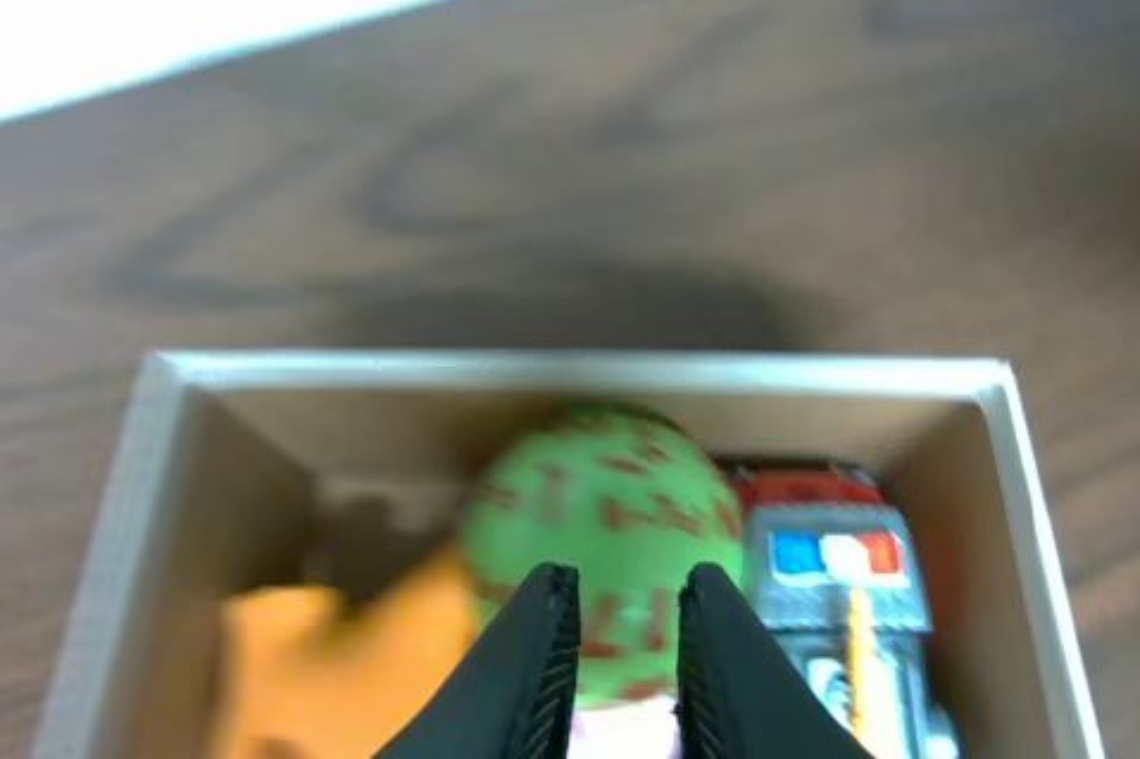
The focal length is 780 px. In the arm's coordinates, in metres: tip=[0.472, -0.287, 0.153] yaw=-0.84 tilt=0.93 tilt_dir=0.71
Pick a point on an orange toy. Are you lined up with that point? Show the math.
Orange toy: pixel (336, 676)
Spot straight below the gripper: (600, 651)
Error right in the image ≈ -0.061 m
Error up in the image ≈ -0.003 m
Image right, in the arm's axes = (cos(yaw), sin(yaw)) = (cos(-0.84), sin(-0.84)) = (0.667, -0.745)
Image up, in the arm's axes = (-sin(yaw), cos(yaw)) = (0.745, 0.667)
Move = error right · image right + error up · image up = -0.061 · (0.667, -0.745) + (-0.003) · (0.745, 0.667) = (-0.043, 0.043) m
Target = tip + move = (0.472, -0.287) + (-0.043, 0.043) = (0.429, -0.244) m
Length of the move = √((-0.043)² + 0.043²) = 0.061 m
Lined up (within 0.02 m)? 0.061 ≥ 0.02, so no
